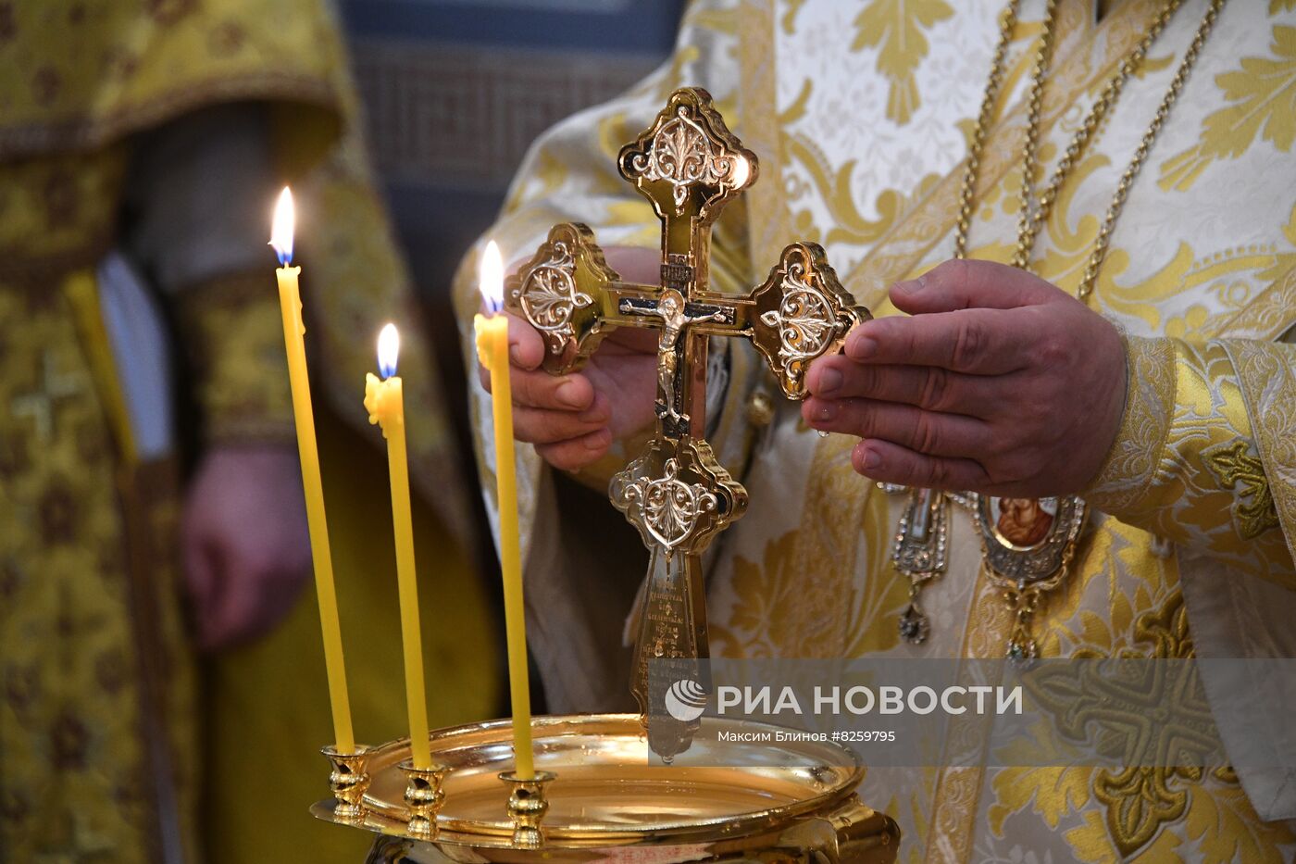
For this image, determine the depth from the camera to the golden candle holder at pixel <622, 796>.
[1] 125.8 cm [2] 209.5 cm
[1]

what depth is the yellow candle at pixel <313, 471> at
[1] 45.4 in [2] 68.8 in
[1]

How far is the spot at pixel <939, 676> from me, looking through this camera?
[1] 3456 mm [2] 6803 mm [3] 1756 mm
[3]

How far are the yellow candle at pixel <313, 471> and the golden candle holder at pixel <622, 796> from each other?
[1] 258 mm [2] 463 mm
[1]

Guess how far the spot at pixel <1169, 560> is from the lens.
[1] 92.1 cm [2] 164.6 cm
[2]

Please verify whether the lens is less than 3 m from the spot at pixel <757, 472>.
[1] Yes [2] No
[1]

